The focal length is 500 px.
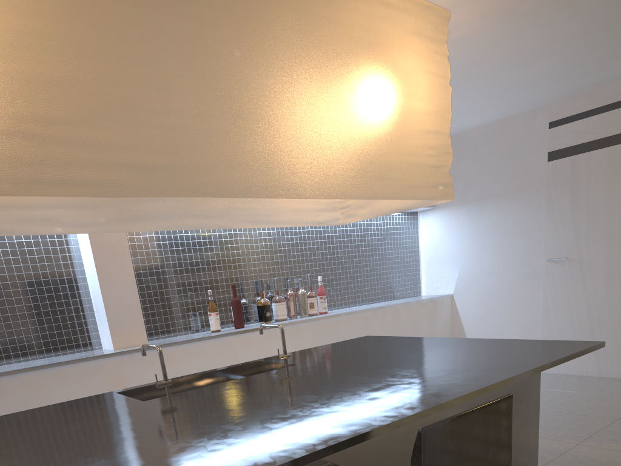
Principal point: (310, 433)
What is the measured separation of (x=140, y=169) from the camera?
80 cm

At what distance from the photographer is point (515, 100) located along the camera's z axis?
84.4 inches

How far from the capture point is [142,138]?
2.62 feet

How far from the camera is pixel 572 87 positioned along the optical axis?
2059 millimetres

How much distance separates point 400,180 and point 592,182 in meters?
1.53

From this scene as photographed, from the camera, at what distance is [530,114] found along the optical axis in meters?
2.31

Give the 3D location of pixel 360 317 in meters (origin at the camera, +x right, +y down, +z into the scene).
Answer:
(0.25, -0.57, 2.45)

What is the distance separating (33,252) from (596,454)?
1.95m

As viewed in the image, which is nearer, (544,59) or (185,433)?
(185,433)

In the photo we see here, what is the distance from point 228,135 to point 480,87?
5.09 ft

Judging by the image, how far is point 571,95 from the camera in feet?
7.09

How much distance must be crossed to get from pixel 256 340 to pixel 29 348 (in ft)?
2.76

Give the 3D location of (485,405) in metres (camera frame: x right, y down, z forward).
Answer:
(0.23, -0.04, 0.66)

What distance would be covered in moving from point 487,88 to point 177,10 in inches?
63.8

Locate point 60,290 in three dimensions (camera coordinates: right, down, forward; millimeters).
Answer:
(-895, -513, 1785)

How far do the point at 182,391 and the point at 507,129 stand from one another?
2135 millimetres

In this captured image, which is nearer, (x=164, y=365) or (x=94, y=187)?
(x=94, y=187)

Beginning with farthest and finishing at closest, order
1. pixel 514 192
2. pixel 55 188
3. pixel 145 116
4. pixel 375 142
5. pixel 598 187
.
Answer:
1. pixel 514 192
2. pixel 598 187
3. pixel 375 142
4. pixel 145 116
5. pixel 55 188

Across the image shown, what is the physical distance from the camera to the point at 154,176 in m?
0.82

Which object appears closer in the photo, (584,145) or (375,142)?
(375,142)

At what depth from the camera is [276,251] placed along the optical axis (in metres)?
2.33

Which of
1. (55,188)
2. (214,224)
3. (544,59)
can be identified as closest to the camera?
(55,188)

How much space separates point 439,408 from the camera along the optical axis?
2.76ft
